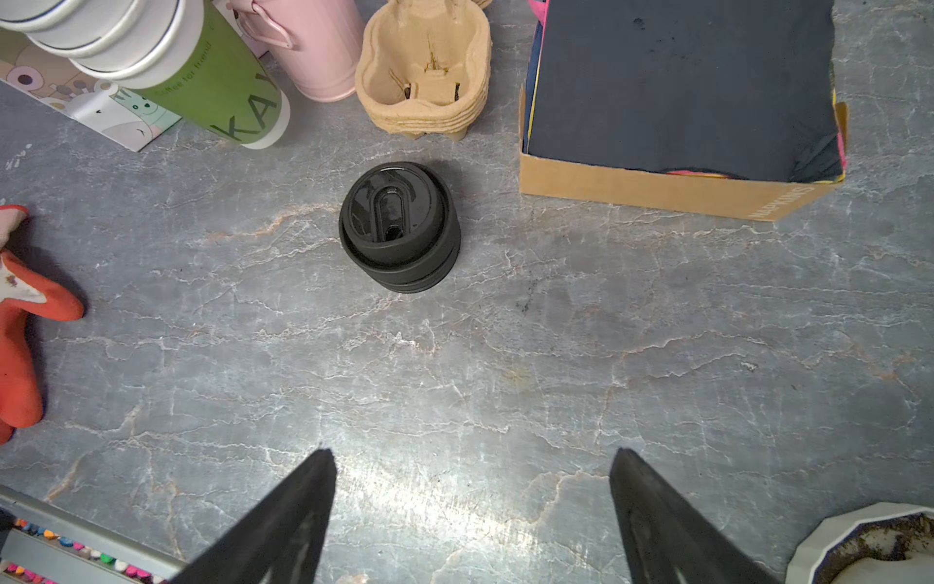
<question>How big is the gap between the gripper tips and the black cup at (397, 226)?</question>
<answer>Close to 7 inches.</answer>
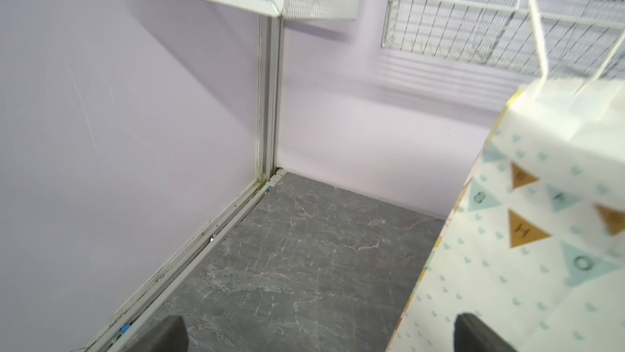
<question>How big is the gap between the gripper tips and the gift bag at (562, 254)?</question>
<answer>Close to 4 inches.</answer>
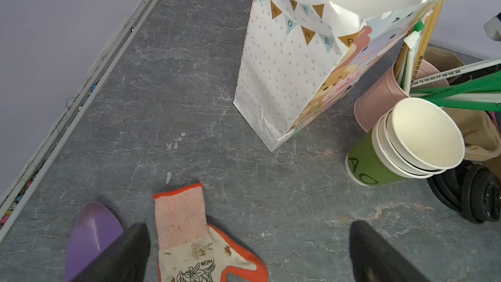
<question>How big is the gap between the gripper tips and the orange-and-white glove at (201, 254)?</question>
<answer>Close to 9 inches.</answer>
